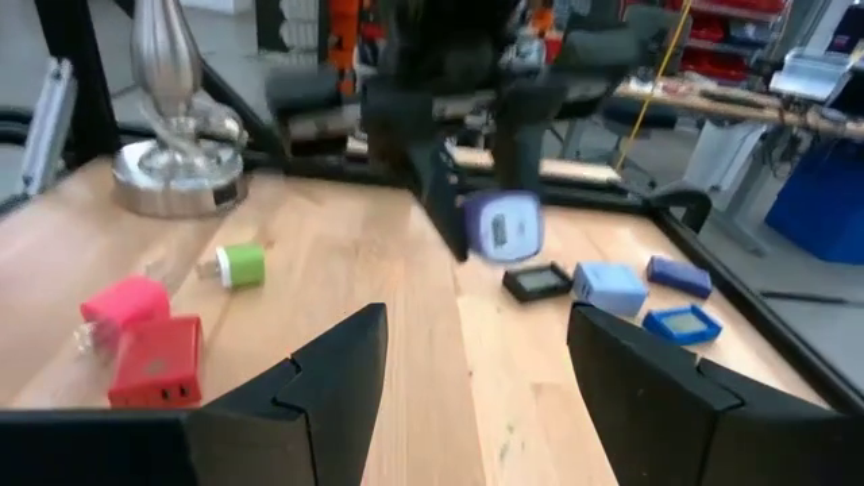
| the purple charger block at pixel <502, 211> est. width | 0.033 m. |
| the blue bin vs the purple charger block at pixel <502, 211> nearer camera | The purple charger block. |
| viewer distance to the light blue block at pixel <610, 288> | 0.391 m. |
